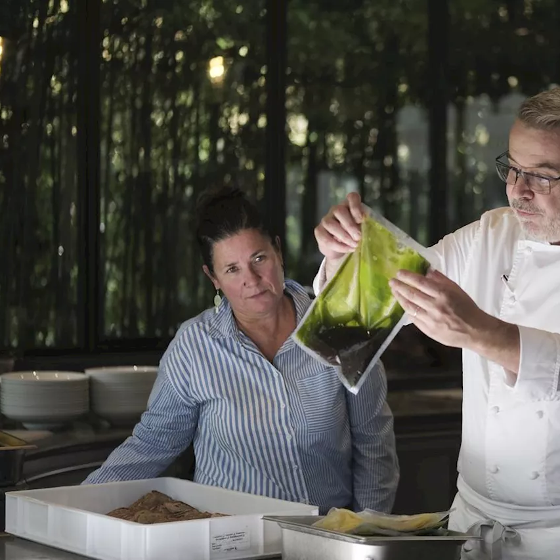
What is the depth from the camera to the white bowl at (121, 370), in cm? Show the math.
Edges: (86, 374), (157, 370)
Physical size across the view ≈ 22.2 cm
Apparent size = √((157 - 86)² + (374 - 370)²) = 71 px
Focal length ≈ 1180 px
Depth = focal length · physical size / apparent size = 1180 · 22.2 / 71 = 369.0 cm
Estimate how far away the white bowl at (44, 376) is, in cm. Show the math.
Edges: (1, 376), (87, 376)
Physical size across the view ≈ 26.2 cm
Apparent size = 87 - 1 = 86 px
Depth = focal length · physical size / apparent size = 1180 · 26.2 / 86 = 359.5 cm
